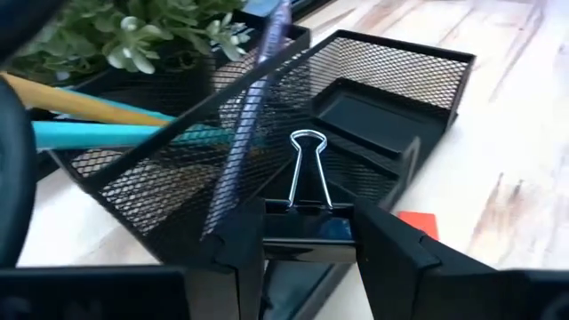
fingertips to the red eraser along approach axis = 0.046 m.
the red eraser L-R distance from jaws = Right by 0.066 m.
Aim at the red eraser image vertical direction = Down.
